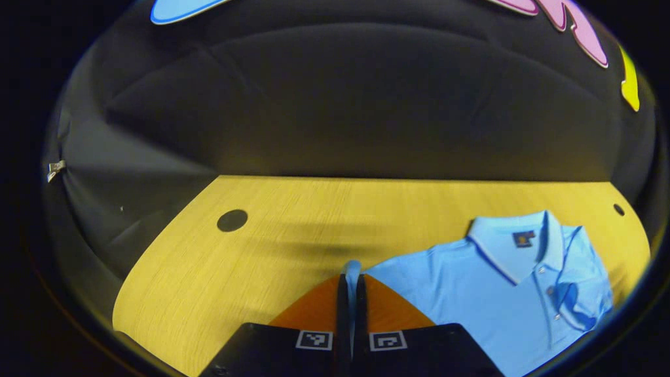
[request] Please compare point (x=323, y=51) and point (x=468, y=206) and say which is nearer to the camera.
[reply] point (x=323, y=51)
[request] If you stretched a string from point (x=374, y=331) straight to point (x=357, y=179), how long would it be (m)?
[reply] 0.293 metres
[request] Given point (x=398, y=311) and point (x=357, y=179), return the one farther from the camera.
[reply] point (x=357, y=179)
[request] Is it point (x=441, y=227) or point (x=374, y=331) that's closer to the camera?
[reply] point (x=374, y=331)
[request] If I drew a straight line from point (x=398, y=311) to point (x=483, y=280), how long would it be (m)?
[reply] 0.158 metres
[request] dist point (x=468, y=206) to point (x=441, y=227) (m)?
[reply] 0.070 metres
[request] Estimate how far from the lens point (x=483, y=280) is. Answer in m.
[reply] 0.166 metres
